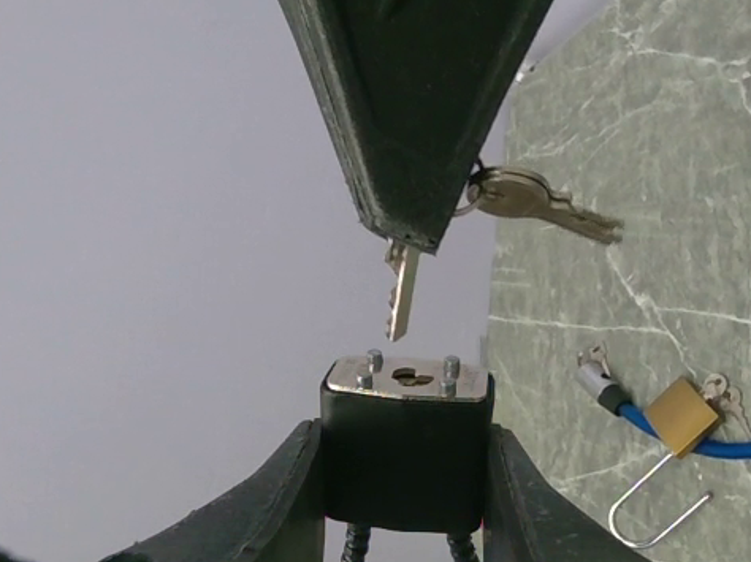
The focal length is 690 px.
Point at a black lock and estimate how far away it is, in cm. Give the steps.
Location: (404, 409)
Endpoints: (395, 528), (411, 360)
Size in the image = √((411 - 395)² + (528 - 360)²) = 169 px
Real size ≈ 3.4 cm
Depth = focal length · real size / size in the image = 690 · 3.4 / 169 = 13.9 cm
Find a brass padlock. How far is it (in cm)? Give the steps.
Location: (680, 417)
Endpoints: (660, 437), (703, 397)
Size in the image = √((703 - 660)² + (437 - 397)²) = 59 px
Real size ≈ 4.5 cm
Depth = focal length · real size / size in the image = 690 · 4.5 / 59 = 52.6 cm
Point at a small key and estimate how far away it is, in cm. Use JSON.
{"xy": [512, 192], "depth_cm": 12.7}
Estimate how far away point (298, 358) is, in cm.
75.1
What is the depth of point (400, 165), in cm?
11.3
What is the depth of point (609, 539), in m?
0.087
